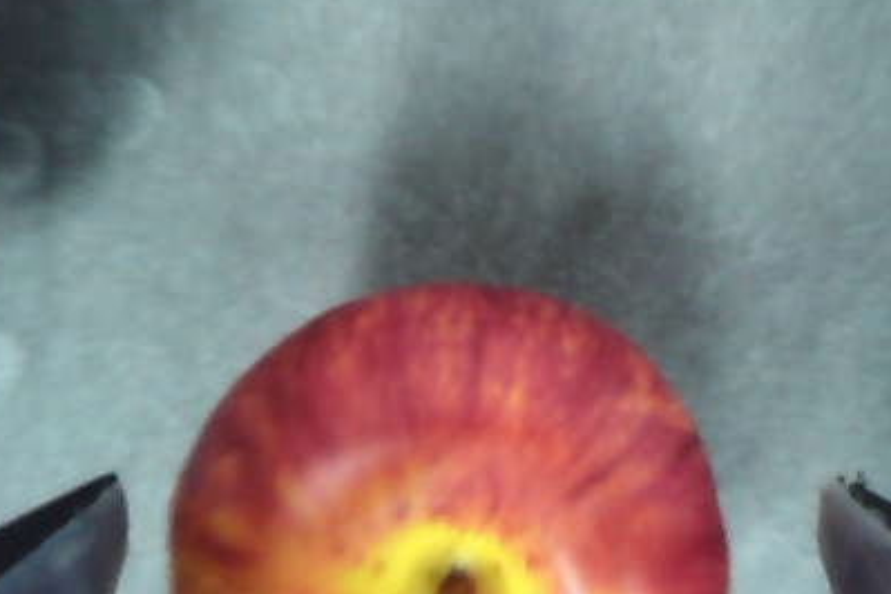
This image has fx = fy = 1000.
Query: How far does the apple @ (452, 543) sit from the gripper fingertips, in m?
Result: 0.020
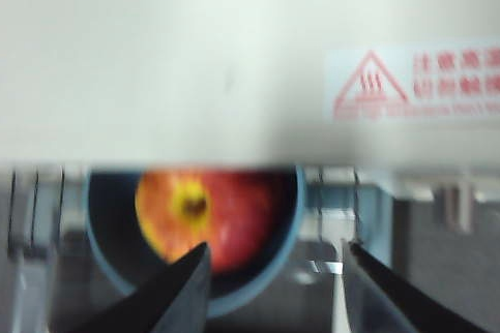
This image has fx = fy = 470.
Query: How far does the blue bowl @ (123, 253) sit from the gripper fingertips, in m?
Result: 0.129
